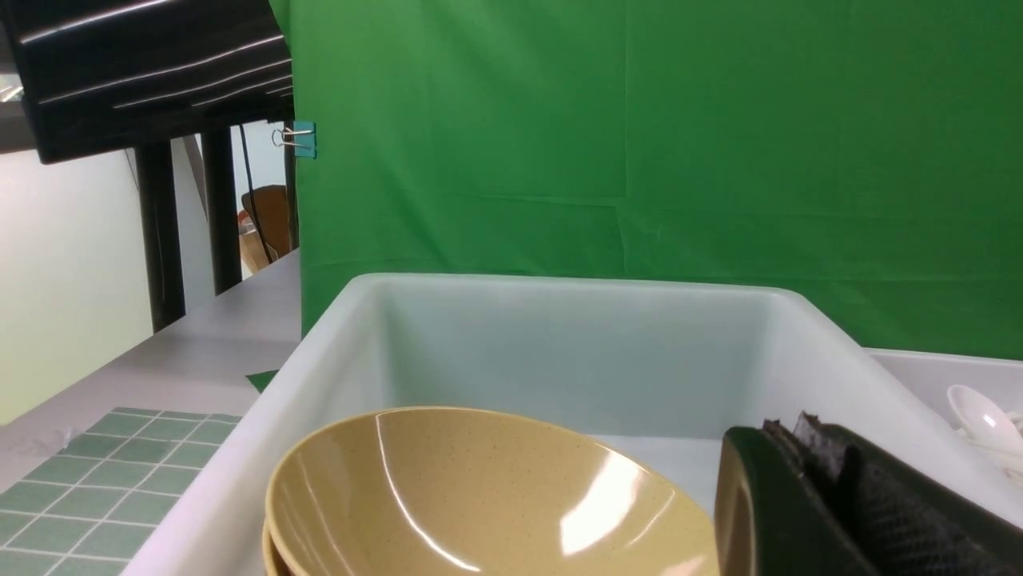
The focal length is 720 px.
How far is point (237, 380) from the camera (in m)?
0.820
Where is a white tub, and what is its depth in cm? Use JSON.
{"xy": [648, 362], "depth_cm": 67.0}
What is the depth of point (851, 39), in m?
0.601
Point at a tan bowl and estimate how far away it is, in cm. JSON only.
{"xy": [420, 490], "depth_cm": 42.6}
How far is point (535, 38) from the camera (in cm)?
63.1
